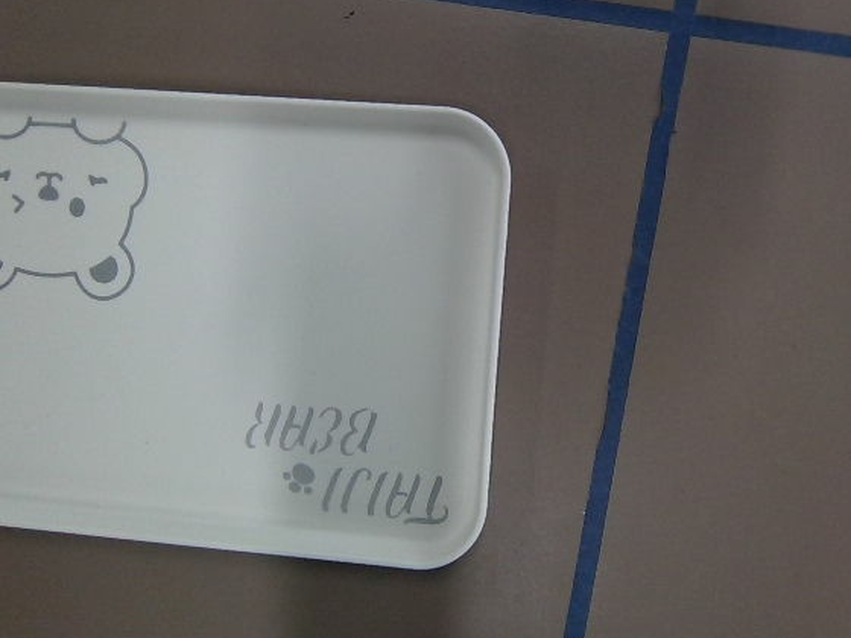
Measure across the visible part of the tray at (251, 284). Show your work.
True size ≈ 22.4 cm
Opposite edges: (231, 548), (257, 97)
Apparent size = √((257 - 231)² + (548 - 97)²) = 452 px
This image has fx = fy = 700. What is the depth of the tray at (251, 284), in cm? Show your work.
Distance = focal length · true size / apparent size = 700 · 22.4 / 452 = 34.7 cm
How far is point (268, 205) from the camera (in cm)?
34.8
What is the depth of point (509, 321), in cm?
34.4
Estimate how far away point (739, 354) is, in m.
0.338
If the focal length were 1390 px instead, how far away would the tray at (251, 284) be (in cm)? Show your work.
Distance = focal length · true size / apparent size = 1390 · 22.4 / 452 = 68.9 cm
